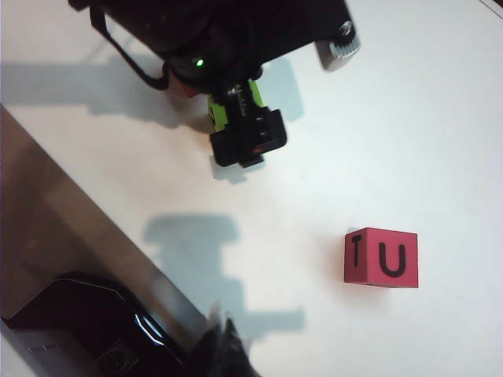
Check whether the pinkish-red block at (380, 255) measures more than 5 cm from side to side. yes
